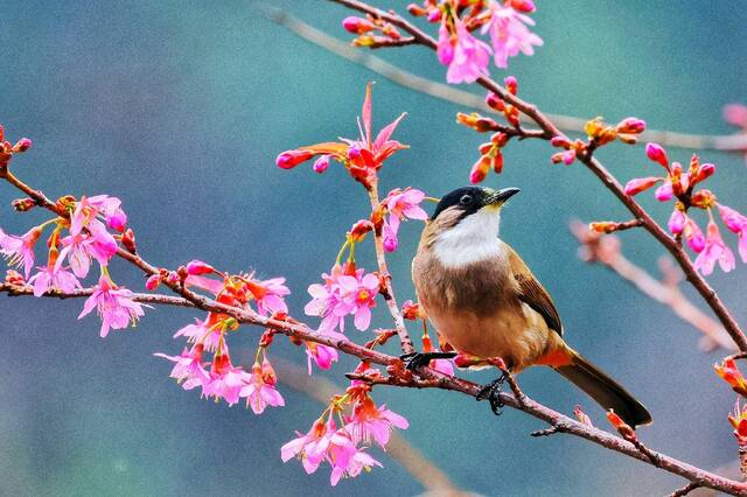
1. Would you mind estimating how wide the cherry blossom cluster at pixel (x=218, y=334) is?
71 mm
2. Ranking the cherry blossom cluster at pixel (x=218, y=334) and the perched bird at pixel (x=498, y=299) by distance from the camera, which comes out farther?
the perched bird
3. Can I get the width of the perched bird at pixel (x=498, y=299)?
73 mm
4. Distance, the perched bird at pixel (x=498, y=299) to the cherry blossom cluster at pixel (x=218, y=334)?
216 mm
